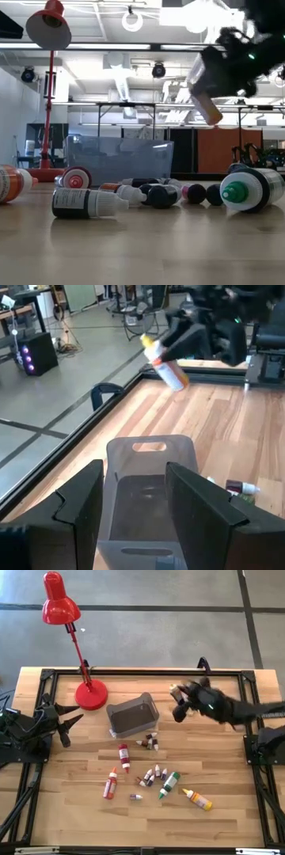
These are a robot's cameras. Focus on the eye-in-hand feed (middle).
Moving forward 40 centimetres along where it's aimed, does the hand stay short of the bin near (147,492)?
No.
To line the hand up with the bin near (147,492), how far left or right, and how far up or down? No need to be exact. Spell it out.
Right four centimetres, down nineteen centimetres.
